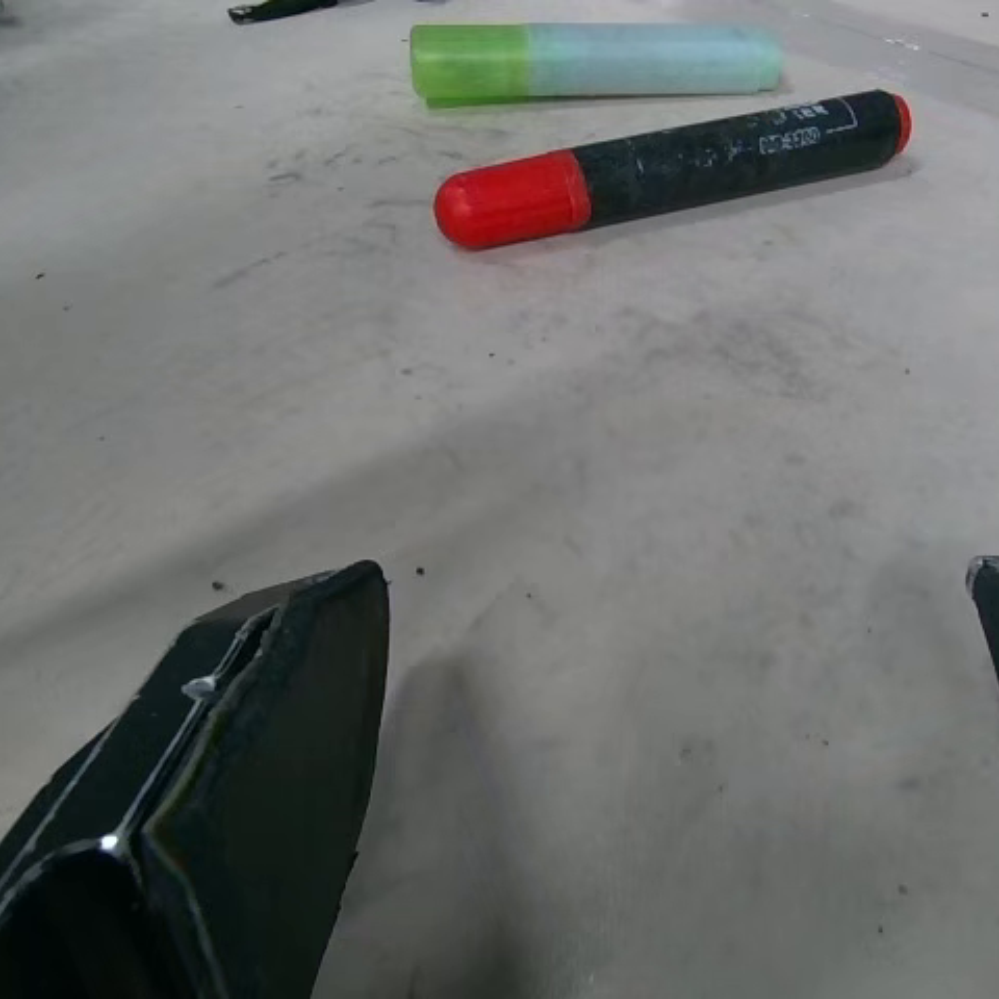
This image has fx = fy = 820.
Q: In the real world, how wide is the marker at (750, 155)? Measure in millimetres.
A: The marker at (750, 155): about 18mm.
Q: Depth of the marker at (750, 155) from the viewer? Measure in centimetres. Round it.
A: Estimated at 19cm.
